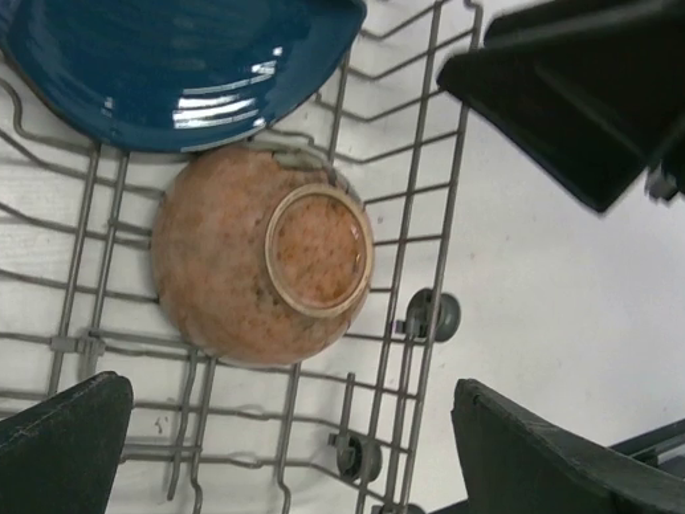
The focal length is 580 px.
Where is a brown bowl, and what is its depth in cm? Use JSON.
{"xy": [263, 237], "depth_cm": 27.2}
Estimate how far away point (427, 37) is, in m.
0.41
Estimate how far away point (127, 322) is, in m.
0.31
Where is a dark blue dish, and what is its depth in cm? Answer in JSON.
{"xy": [168, 76], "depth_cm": 27.4}
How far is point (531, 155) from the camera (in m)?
0.21
